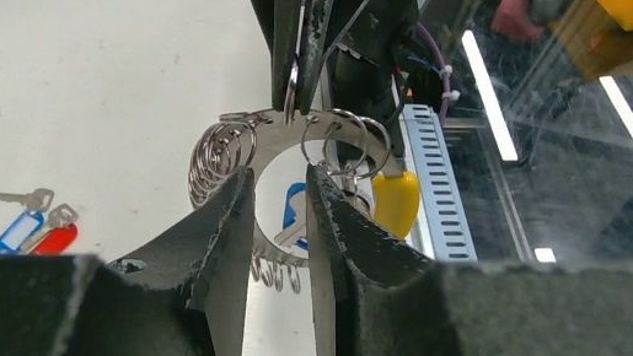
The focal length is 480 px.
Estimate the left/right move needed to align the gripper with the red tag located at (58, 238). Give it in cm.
Roughly 20.0 cm left for the red tag located at (58, 238).
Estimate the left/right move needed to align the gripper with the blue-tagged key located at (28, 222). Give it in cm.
Roughly 23.1 cm left for the blue-tagged key located at (28, 222).
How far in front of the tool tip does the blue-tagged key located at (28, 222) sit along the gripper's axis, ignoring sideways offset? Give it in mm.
119 mm along the approach axis.
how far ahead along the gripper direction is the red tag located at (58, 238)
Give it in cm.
Still 10.5 cm.
